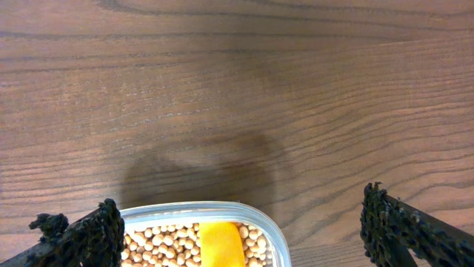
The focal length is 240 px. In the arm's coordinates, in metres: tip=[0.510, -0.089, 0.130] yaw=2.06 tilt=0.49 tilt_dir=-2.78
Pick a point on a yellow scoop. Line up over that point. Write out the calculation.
Yellow scoop: at (221, 241)
Spot straight below the gripper: (225, 176)
Error right in the image: about -0.004 m
Error up in the image: about -0.037 m
Image right, in the arm's axes = (cos(yaw), sin(yaw)) = (cos(2.06), sin(2.06)) = (-0.470, 0.883)
Image up, in the arm's axes = (-sin(yaw), cos(yaw)) = (-0.883, -0.470)
Move = error right * image right + error up * image up = -0.004 * (-0.470, 0.883) + (-0.037) * (-0.883, -0.470) = (0.035, 0.014) m
Target = tip + move = (0.510, -0.089) + (0.035, 0.014) = (0.545, -0.075) m
Length of the move = sqrt(0.035^2 + 0.014^2) = 0.038 m
Already lined up (within 0.02 m)? 0.038 >= 0.02, so no
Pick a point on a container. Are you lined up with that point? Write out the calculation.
Container: at (200, 211)
Spot straight below the gripper: (225, 176)
Error right in the image: about -0.018 m
Error up in the image: about -0.015 m
Image right, in the arm's axes = (cos(yaw), sin(yaw)) = (cos(2.06), sin(2.06)) = (-0.470, 0.883)
Image up, in the arm's axes = (-sin(yaw), cos(yaw)) = (-0.883, -0.470)
Move = error right * image right + error up * image up = -0.018 * (-0.470, 0.883) + (-0.015) * (-0.883, -0.470) = (0.022, -0.009) m
Target = tip + move = (0.510, -0.089) + (0.022, -0.009) = (0.532, -0.098) m
Length of the move = sqrt(0.022^2 + (-0.009)^2) = 0.024 m
Lined up (within 0.02 m)? 0.024 >= 0.02, so no
